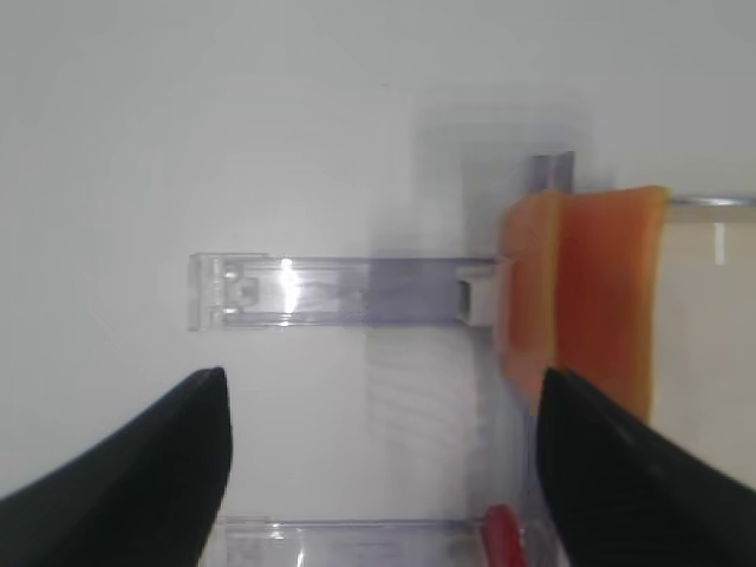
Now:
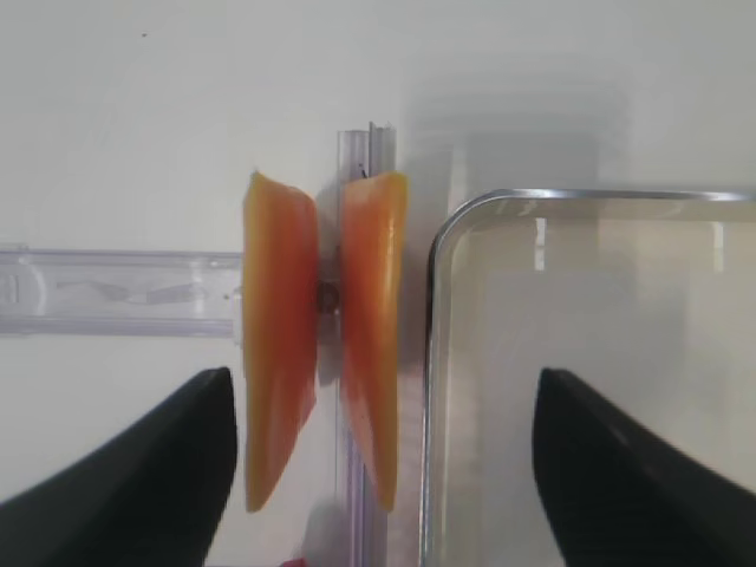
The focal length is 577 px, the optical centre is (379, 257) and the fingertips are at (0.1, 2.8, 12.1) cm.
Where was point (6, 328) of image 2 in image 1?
[247, 324]
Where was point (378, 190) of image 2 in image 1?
[634, 198]
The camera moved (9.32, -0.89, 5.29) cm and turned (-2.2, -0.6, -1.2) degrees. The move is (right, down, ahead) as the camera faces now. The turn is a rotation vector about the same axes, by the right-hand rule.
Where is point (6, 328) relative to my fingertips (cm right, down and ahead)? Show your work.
Match in image 1: (247, 324)
Lens distortion: small
Corrected for the turn = (247, 324) rotated by (2.2, 0.6, 1.2) degrees = (253, 299)
Parallax in x = 253 - 6 = 247 px
Pixels from centre = 253 - 379 = -126 px
Depth = (focal length * move right - pixels from centre * move ahead) / parallax = (577 * 9.32 - (-126) * 5.29) / 247 = (5377.64 - (-666.54)) / 247 = 6044.18 / 247 = 24.5 cm
Right of the camera = (x - centre x) * depth / focal length = (6 - 379) * 24.5 / 577 = -15.8 cm
Down from the camera = (y - centre y) * depth / focal length = (328 - 257) * 24.5 / 577 = 3.0 cm
Offset = (right, down, depth) - fingertips = (-15.8, 3.0, 24.5) - (0.1, 2.8, 12.1) = (-15.9, 0.2, 12.4) cm
Between the fingers? no
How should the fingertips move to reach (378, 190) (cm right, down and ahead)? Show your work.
Match in image 1: (634, 198)
Lens distortion: small
Corrected for the turn = (634, 198) rotated by (2.2, 0.6, 1.2) degrees = (644, 181)
Parallax in x = 644 - 378 = 266 px
Pixels from centre = 644 - 379 = 265 px
Depth = (focal length * move right - pixels from centre * move ahead) / parallax = (577 * 9.32 - 265 * 5.29) / 266 = (5377.64 - 1401.85) / 266 = 3975.79 / 266 = 14.9 cm
Right of the camera = (x - centre x) * depth / focal length = (378 - 379) * 14.9 / 577 = 0.0 cm
Down from the camera = (y - centre y) * depth / focal length = (190 - 257) * 14.9 / 577 = -1.7 cm
Offset = (right, down, depth) - fingertips = (0.0, -1.7, 14.9) - (0.1, 2.8, 12.1) = (-0.1, -4.5, 2.8) cm
Between the fingers? no
